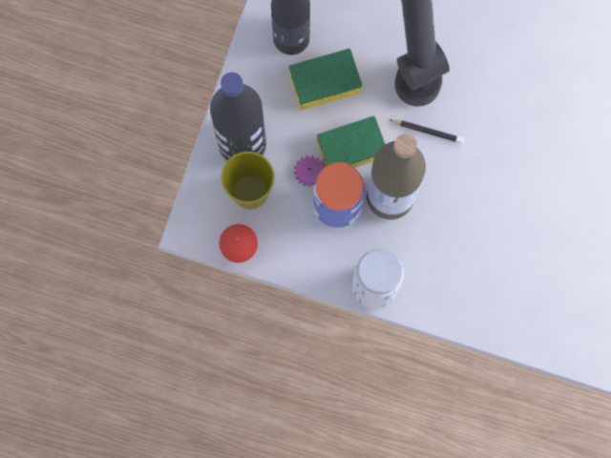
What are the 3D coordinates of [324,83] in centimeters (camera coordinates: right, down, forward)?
(2.9, -22.9, 195.2)

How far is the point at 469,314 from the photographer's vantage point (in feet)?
6.279

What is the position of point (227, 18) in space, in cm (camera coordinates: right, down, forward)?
(-18.8, -50.7, 299.3)

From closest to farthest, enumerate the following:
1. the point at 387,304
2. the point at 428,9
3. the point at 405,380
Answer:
1. the point at 428,9
2. the point at 387,304
3. the point at 405,380

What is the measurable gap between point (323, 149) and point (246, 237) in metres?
0.186

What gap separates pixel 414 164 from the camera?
172.8cm

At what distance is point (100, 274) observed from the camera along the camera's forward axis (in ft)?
9.398

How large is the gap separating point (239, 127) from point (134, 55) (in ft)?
4.180

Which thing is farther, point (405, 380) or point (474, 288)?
point (405, 380)

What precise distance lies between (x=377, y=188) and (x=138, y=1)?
4.577 feet

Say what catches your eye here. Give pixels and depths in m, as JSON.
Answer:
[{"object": "pencil", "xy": [429, 131], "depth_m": 1.964}, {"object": "jar", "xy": [338, 195], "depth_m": 1.821}]

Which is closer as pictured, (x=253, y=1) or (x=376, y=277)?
(x=376, y=277)

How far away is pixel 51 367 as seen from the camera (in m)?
2.820

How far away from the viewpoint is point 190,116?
115.85 inches

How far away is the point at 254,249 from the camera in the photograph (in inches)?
74.59

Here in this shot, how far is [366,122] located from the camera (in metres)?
1.943

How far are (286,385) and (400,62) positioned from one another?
44.22 inches

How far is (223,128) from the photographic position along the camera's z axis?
1.776 m
